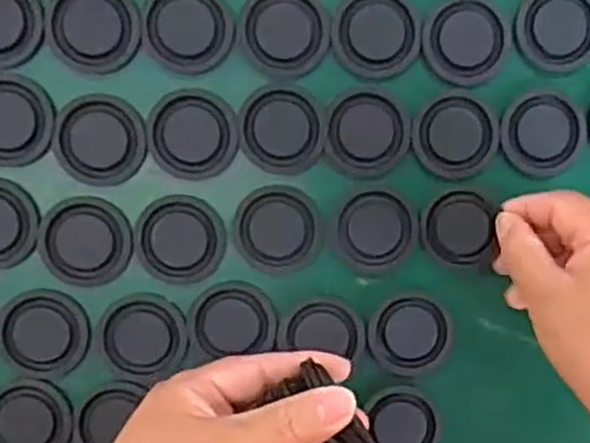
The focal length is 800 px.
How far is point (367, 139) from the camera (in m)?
0.423
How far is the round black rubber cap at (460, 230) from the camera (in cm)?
43.2
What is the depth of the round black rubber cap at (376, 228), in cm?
43.1
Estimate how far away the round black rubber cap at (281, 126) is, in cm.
42.1
